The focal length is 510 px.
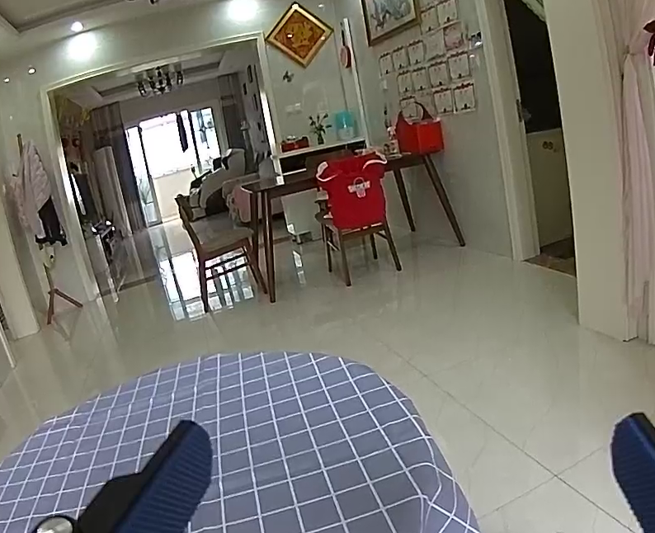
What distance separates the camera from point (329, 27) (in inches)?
183.69

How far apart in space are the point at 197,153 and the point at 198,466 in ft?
18.145

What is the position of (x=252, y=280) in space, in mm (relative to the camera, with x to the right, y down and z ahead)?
(-586, 102, 3905)

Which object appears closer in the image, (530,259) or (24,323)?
(530,259)

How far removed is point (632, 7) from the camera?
1.326 m

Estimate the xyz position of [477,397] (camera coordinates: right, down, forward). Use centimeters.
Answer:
(52.2, 46.4, 169.9)

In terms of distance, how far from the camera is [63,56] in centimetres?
398.8

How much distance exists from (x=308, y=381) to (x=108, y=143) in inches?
208.30

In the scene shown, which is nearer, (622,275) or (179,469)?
(179,469)

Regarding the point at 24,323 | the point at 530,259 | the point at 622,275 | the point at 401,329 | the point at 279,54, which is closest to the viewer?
the point at 622,275

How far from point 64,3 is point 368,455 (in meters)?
4.481

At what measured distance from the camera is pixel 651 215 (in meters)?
1.531

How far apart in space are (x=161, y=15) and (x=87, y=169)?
178.8 cm

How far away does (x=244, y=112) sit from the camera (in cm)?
531.3

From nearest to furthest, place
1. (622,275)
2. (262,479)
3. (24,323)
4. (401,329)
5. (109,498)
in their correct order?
1. (109,498)
2. (262,479)
3. (622,275)
4. (401,329)
5. (24,323)

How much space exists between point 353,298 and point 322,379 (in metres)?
2.403

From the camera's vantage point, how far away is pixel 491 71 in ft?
8.966

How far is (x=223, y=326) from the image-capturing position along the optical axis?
9.961ft

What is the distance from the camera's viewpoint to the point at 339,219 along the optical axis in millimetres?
3182

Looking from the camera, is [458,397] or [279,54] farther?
[279,54]

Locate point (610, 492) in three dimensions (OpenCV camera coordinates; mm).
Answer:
(713, 592, 1071)

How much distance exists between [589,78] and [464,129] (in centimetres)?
158.6

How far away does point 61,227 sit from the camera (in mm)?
4226
